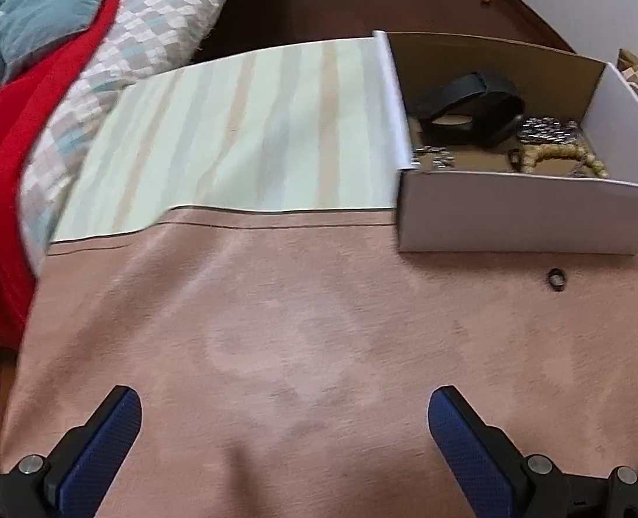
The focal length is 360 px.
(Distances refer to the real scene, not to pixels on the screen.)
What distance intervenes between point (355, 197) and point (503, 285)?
0.102 m

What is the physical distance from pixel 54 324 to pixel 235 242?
0.495ft

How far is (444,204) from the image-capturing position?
15.4cm

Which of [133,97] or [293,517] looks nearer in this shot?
[293,517]

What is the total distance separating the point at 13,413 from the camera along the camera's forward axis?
0.551 feet

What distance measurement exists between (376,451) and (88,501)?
0.131 m

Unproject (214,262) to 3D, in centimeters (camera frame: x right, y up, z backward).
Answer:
(-6.2, -0.2, -20.9)

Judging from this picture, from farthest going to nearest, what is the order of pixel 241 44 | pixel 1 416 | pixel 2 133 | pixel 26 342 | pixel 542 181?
pixel 241 44 → pixel 1 416 → pixel 2 133 → pixel 26 342 → pixel 542 181

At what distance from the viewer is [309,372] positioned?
0.175m

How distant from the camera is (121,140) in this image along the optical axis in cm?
28.7

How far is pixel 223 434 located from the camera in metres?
0.164

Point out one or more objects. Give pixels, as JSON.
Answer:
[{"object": "black band", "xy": [473, 107]}]

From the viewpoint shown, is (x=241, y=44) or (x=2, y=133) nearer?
(x=2, y=133)

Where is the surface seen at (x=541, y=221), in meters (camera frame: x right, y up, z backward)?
(0.114, 0.021, -0.158)

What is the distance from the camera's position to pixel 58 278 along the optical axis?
225mm

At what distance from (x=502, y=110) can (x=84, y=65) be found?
17.85 inches

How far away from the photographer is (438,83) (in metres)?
0.217

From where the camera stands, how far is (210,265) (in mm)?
208
